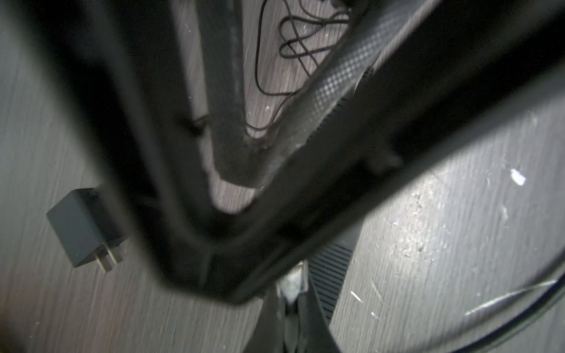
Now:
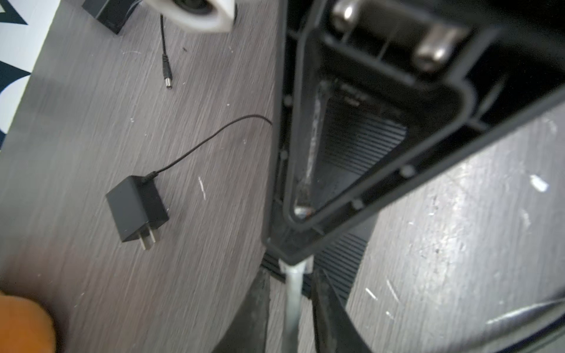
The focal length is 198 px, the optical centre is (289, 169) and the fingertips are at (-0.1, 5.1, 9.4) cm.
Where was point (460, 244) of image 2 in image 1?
[442, 242]
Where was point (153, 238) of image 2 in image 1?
[113, 258]
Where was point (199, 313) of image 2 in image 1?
[177, 331]
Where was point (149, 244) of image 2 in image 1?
[109, 265]
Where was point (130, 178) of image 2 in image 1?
[76, 192]
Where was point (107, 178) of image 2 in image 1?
[49, 190]
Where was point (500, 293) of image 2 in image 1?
[477, 285]
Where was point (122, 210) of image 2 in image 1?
[69, 229]
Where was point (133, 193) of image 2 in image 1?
[80, 209]
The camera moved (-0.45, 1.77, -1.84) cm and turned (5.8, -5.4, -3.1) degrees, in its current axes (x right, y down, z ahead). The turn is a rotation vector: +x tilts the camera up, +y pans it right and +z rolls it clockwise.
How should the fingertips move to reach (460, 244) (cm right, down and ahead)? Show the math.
In image 1: (442, 242)
Lens distortion: small
With the camera's turn undone = (442, 242) rotated by (-5.8, 5.4, 3.1) degrees = (478, 283)
Shift in y = 283 - 244 = 39 px
Pixels from centre = 283 - 169 = 114 px
Depth = (focal length * move down - pixels from centre * move ahead) / shift = (198 * 1.77 - 114 * (-1.84)) / 39 = (350.46 - (-209.76)) / 39 = 560.22 / 39 = 14.4 cm
Right of the camera: about 12.5 cm
Down from the camera: about 5.2 cm
Offset = (right, down, depth) - fingertips = (12.5, 5.2, 14.4) - (-0.1, 5.1, 9.4) = (12.6, 0.1, 5.0) cm
Between the fingers? no
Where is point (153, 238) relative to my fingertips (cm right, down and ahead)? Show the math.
In image 1: (113, 258)
Lens distortion: small
With the camera's turn undone = (113, 258) rotated by (-5.8, 5.4, 3.1) degrees = (132, 266)
Shift in y = 266 - 238 = 28 px
Pixels from centre = 266 - 169 = 97 px
Depth = (focal length * move down - pixels from centre * move ahead) / shift = (198 * 1.77 - 97 * (-1.84)) / 28 = (350.46 - (-178.48)) / 28 = 528.94 / 28 = 18.9 cm
Right of the camera: about -13.0 cm
Down from the camera: about 6.2 cm
Offset = (right, down, depth) - fingertips = (-13.0, 6.2, 18.9) - (-0.1, 5.1, 9.4) = (-12.9, 1.1, 9.5) cm
Between the fingers? no
